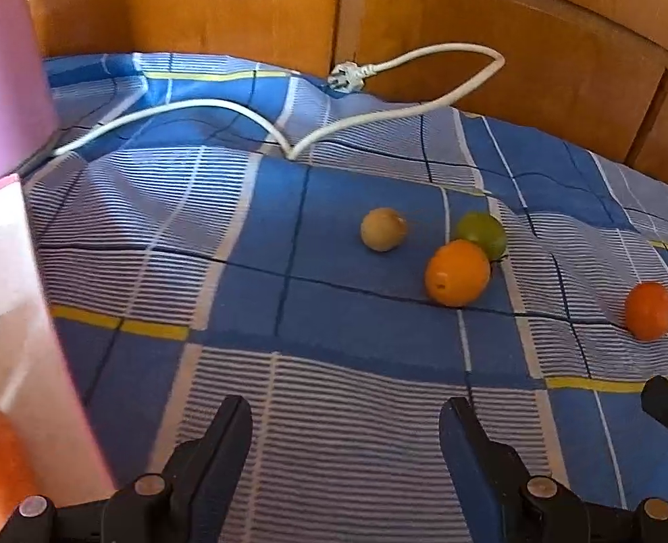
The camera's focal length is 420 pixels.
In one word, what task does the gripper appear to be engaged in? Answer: Picking
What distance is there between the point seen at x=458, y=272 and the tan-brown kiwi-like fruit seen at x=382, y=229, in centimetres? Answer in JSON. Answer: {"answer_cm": 5.1}
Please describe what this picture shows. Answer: A two-fingered black gripper is positioned over a blue and white checked cloth on which several small round fruit-like objects and a white power cable lie.
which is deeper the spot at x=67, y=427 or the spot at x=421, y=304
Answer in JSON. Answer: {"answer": "spot at x=421, y=304"}
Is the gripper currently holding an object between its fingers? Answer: No, the space between its fingers is empty.
